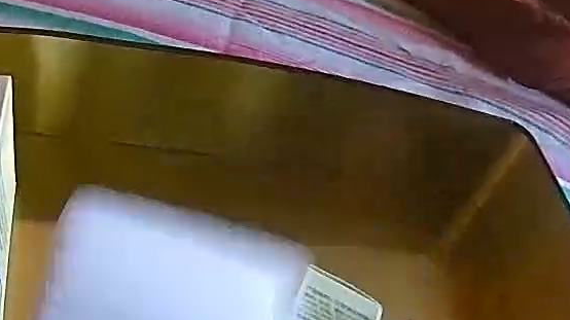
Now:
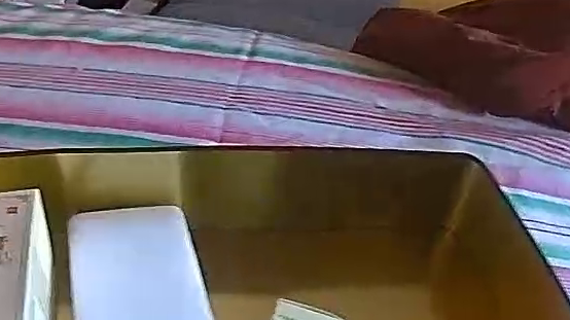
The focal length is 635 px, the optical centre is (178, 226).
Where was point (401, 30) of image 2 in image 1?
out of view
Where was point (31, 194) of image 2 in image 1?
[1, 82]
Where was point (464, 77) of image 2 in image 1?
[494, 37]
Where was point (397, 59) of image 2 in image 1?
[421, 1]
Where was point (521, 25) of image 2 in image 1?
out of view
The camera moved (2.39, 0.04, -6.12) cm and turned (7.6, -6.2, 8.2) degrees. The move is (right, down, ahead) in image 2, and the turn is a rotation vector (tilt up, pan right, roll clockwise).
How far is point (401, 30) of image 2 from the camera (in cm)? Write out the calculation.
Match in image 1: out of view, so can't triangulate
Depth ≈ 47.3 cm
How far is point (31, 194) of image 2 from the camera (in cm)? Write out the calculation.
Match in image 1: (1, 82)
Lens distortion: too large to triangulate
Depth ≈ 27.1 cm
